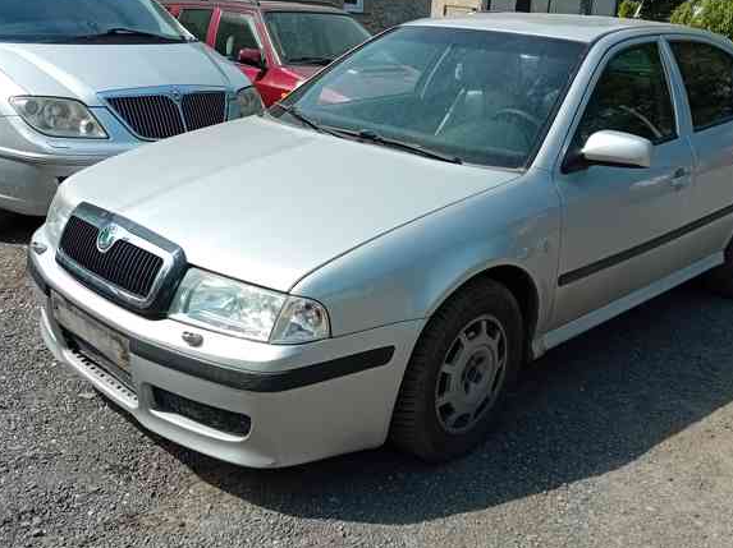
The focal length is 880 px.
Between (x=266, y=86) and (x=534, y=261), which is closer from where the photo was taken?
(x=534, y=261)

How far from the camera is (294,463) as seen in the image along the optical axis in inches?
116

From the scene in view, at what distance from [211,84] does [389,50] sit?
69.2 inches

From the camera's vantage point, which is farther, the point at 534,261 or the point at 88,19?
the point at 88,19

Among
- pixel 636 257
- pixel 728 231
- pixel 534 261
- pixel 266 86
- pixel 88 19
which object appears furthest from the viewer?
pixel 266 86

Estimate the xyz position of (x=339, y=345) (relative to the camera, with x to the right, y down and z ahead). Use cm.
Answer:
(-9, 23, 281)

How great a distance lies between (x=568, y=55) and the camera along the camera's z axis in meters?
3.91

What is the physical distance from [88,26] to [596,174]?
3.94 metres

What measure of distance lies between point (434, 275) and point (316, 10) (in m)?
6.34

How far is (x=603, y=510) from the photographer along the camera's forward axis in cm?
317

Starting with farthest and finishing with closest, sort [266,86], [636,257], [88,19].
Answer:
[266,86] → [88,19] → [636,257]

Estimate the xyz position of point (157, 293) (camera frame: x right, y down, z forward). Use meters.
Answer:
(-0.69, 0.06, 2.90)

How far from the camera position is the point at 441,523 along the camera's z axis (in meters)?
3.03

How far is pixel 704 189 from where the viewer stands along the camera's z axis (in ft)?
14.9

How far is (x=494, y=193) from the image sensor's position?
10.9ft

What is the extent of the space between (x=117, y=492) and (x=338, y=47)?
6.26 metres

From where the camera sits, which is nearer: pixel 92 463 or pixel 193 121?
pixel 92 463

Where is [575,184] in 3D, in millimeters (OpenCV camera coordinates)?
(868, -373, 3641)

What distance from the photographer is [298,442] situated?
2898 millimetres

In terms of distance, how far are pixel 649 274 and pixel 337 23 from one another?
5.38m

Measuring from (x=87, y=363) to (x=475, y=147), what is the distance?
1767 millimetres

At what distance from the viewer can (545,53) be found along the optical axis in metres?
3.96

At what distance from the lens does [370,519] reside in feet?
9.95
